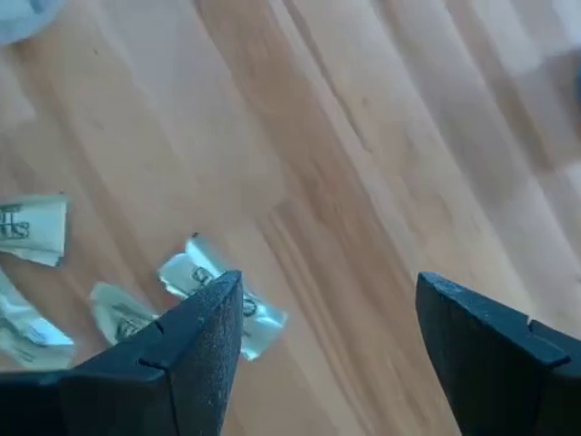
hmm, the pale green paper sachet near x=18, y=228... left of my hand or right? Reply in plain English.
To line up with the pale green paper sachet near x=18, y=228, the gripper must shift left.
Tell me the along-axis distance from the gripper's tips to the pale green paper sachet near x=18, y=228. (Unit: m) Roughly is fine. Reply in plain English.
The pale green paper sachet near x=18, y=228 lies ahead of the gripper tips, along the gripper axis, by 0.06 metres.
